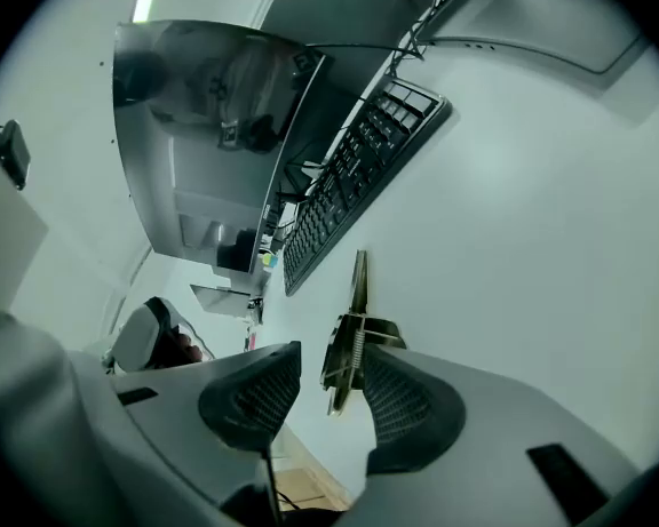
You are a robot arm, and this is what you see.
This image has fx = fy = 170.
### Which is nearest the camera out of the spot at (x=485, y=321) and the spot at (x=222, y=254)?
The spot at (x=485, y=321).

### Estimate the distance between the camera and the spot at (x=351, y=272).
Approximately 20.0 centimeters.

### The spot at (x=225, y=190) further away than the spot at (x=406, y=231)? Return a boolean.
True

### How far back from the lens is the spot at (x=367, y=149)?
Approximately 17.5 centimeters.

